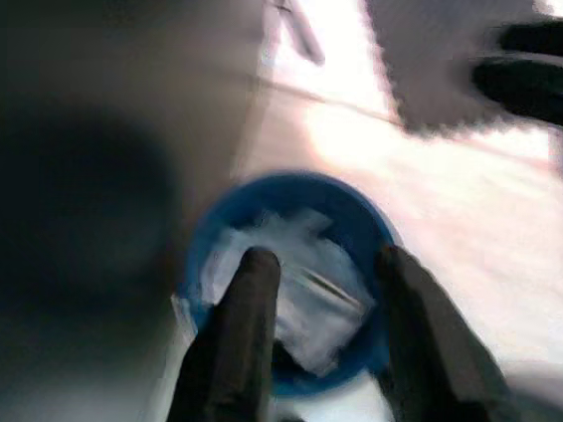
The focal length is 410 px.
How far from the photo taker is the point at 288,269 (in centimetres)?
59.3

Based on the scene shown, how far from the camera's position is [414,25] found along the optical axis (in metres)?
0.94

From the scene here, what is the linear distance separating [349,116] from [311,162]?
14.0 cm

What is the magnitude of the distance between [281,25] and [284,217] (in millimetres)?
513

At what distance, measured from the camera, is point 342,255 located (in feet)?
2.05

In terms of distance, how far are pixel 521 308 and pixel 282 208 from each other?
513 millimetres

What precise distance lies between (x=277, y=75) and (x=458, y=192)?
45.3 centimetres

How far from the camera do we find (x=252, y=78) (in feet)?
2.60

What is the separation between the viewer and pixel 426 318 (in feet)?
0.25

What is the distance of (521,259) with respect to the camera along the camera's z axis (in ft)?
2.61

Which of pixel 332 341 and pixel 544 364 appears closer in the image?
pixel 332 341

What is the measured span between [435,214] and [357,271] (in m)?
0.29

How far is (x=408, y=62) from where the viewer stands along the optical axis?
90.9 cm

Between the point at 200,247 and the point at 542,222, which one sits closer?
the point at 200,247

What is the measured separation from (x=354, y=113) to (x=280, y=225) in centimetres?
36.8

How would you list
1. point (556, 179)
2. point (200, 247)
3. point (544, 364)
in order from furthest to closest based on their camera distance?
point (556, 179), point (544, 364), point (200, 247)

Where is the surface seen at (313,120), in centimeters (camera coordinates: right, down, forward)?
(6.8, -18.7, 84.3)

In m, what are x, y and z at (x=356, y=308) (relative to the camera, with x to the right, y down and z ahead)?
(0.105, 0.135, 0.566)

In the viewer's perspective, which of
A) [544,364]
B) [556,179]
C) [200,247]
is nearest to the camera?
[200,247]

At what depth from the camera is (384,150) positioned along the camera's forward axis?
84.1 cm

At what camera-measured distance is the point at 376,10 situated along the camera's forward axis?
0.94 meters

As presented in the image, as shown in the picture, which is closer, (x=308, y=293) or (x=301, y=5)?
(x=308, y=293)

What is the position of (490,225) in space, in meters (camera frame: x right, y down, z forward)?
(0.425, 0.029, 0.813)
